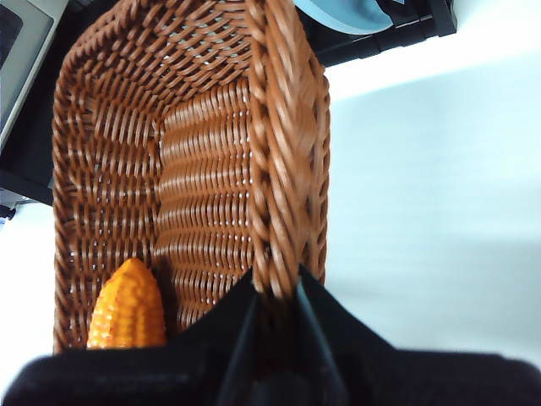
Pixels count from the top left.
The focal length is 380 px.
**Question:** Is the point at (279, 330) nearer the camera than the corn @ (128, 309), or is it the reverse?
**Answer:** the point at (279, 330)

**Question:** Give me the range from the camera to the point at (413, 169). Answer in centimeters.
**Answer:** 33.2 centimeters

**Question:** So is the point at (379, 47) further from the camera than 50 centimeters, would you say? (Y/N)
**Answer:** N

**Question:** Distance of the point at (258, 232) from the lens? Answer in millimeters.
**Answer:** 112 millimeters

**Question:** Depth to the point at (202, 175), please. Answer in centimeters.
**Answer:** 22.5 centimeters

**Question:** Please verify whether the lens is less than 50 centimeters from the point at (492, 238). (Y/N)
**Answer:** Y

